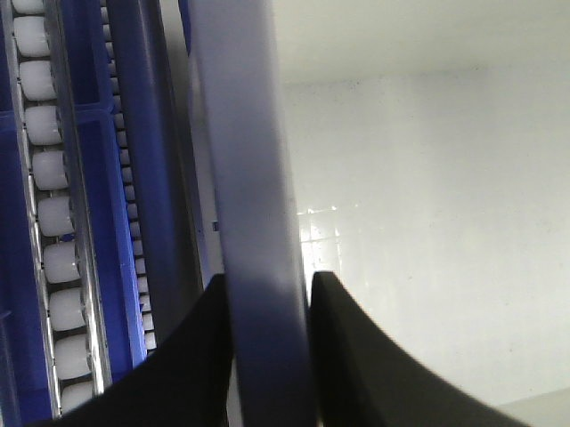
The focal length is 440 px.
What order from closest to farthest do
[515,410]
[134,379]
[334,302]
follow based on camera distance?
1. [134,379]
2. [334,302]
3. [515,410]

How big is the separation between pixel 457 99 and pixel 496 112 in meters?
0.03

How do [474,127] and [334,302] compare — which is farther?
[474,127]

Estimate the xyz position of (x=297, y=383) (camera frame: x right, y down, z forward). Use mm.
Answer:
(5, 39, 91)

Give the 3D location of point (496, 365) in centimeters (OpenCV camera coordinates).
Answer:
(16.0, 12.3, 32.0)

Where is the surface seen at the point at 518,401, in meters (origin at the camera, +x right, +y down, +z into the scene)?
(0.171, 0.145, 0.311)

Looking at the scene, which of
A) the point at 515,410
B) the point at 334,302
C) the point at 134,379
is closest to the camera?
the point at 134,379

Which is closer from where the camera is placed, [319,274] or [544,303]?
[319,274]

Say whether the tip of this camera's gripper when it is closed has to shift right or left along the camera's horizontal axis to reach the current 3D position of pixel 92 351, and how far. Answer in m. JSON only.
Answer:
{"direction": "left", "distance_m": 0.132}

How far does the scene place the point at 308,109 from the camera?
1.006 ft

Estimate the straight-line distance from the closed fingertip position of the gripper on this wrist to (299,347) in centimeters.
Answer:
2.9

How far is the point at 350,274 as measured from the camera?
30.4cm

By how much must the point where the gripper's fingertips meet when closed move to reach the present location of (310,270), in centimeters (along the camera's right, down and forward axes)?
(2.5, 2.3, 18.3)

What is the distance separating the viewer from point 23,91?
0.34m

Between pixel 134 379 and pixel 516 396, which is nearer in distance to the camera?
pixel 134 379

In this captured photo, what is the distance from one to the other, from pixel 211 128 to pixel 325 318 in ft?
0.16

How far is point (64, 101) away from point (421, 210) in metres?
0.28

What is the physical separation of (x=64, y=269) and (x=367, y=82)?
26.0 centimetres

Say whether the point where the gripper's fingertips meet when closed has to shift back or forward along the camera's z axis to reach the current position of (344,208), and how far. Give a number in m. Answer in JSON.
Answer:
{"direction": "forward", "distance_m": 0.188}

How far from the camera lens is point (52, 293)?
33.2 centimetres

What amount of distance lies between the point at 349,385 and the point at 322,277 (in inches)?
1.51

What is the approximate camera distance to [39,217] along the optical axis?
1.089ft

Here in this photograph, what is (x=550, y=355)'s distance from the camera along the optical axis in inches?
12.78

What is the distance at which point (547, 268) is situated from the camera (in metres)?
0.33

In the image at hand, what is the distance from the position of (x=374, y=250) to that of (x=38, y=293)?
244mm

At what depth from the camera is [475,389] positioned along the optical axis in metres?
0.32

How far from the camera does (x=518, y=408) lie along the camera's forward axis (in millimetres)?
305
